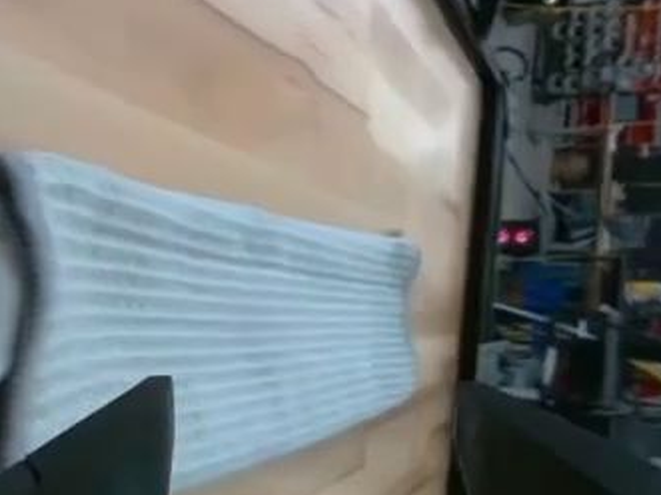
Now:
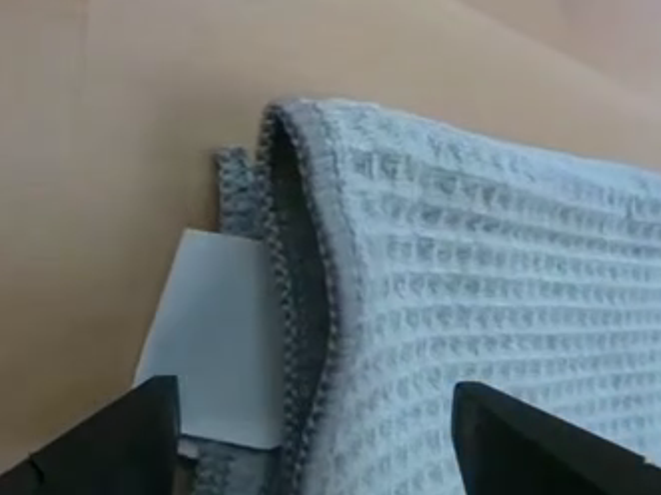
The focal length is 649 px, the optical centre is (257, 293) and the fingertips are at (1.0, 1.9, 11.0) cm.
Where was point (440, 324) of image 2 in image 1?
[111, 306]
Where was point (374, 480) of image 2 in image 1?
[60, 398]
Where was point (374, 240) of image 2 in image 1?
[60, 241]
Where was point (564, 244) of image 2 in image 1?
[199, 256]
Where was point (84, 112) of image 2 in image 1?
out of view
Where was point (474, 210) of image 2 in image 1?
[129, 228]
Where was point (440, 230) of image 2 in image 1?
[105, 240]
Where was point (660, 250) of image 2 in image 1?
[274, 264]
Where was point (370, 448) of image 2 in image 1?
[62, 382]
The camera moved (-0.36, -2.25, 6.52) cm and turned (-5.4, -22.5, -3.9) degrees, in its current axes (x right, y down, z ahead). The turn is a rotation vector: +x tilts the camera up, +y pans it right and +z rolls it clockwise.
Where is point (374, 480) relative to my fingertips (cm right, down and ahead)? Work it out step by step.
In image 1: (60, 398)
Lens distortion: small
Without the rotation = (60, 398) rotated by (5.4, 22.5, 3.9) degrees = (317, 328)
Shift in y = 328 − 480 = -152 px
Pixels from centre = 328 − 293 = 35 px
Depth = (focal length × move down − pixels from centre × move ahead) ÷ shift = (649 × (-2.25) − 35 × 6.52) ÷ (-152) = (-1460.25 − 228.2) ÷ (-152) = -1688.45 ÷ (-152) = 11.1 cm
Right of the camera = (x − centre x) × depth ÷ focal length = (374 − 257) × 11.1 ÷ 649 = 2.0 cm
Down from the camera = (y − centre y) × depth ÷ focal length = (480 − 293) × 11.1 ÷ 649 = 3.2 cm
Offset = (right, down, depth) − fingertips = (2.0, 3.2, 11.1) − (1.0, 1.9, 11.0) = (1.0, 1.3, 0.1) cm
Between the fingers? maybe
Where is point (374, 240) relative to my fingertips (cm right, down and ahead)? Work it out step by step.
In image 1: (60, 241)
Lens distortion: small
Without the rotation = (60, 241) rotated by (5.4, 22.5, 3.9) degrees = (326, 177)
Shift in y = 177 − 240 = -63 px
Pixels from centre = 177 − 293 = -116 px
Depth = (focal length × move down − pixels from centre × move ahead) ÷ shift = (649 × (-2.25) − (-116) × 6.52) ÷ (-63) = (-1460.25 − (-756.32)) ÷ (-63) = -703.93 ÷ (-63) = 11.2 cm
Right of the camera = (x − centre x) × depth ÷ focal length = (374 − 257) × 11.2 ÷ 649 = 2.0 cm
Down from the camera = (y − centre y) × depth ÷ focal length = (240 − 293) × 11.2 ÷ 649 = -0.9 cm
Offset = (right, down, depth) − fingertips = (2.0, -0.9, 11.2) − (1.0, 1.9, 11.0) = (1.0, -2.8, 0.2) cm
Between the fingers? no
